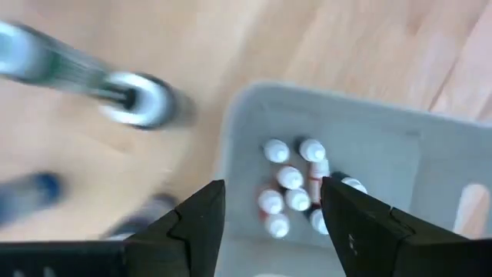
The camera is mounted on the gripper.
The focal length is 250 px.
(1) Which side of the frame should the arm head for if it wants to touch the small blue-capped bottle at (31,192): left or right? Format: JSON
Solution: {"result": "left"}
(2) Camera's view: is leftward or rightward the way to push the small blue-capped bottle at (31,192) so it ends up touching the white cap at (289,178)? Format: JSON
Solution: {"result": "rightward"}
